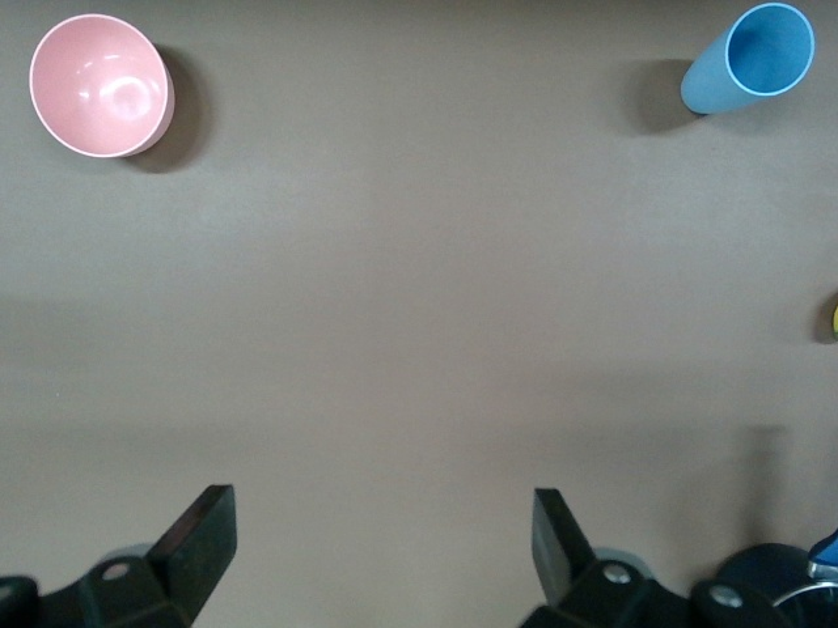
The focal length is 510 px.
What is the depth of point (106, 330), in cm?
58.1
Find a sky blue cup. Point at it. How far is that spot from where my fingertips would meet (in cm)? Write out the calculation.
Where the fingertips would meet: at (388, 500), depth ~ 16.4 cm
Sky blue cup: at (761, 58), depth ~ 49.9 cm
Ahead = object depth - fingertip depth = 49.9 - 16.4 = 33.5 cm
Right of the fingertips ~ 34.8 cm
Down from the fingertips ~ -31.7 cm
Straight-line distance = sqrt(ahead**2 + right**2 + down**2) = sqrt(33.5**2 + 34.8**2 + (-31.7)**2) = 57.8 cm
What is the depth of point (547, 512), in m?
0.13
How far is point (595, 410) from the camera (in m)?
0.59
